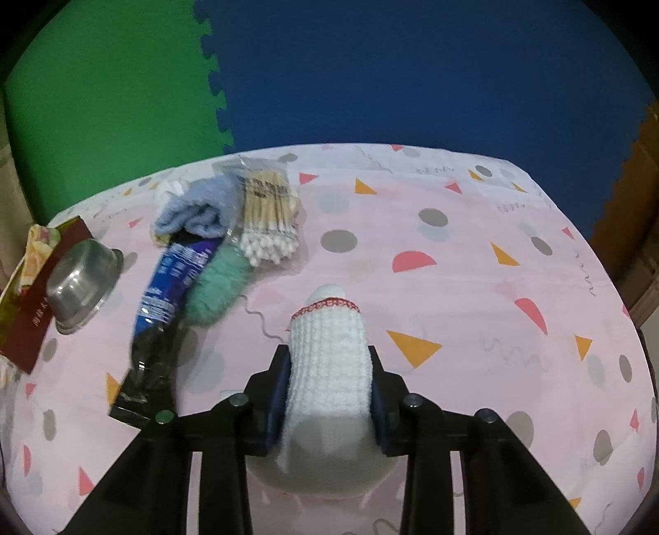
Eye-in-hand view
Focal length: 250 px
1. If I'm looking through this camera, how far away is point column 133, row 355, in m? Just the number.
0.114
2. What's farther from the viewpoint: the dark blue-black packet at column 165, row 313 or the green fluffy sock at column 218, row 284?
green fluffy sock
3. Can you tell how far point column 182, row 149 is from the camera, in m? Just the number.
0.374
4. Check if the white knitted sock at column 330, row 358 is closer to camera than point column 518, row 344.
yes
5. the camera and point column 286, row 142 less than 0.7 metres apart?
yes
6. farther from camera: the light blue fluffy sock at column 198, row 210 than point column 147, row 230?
no
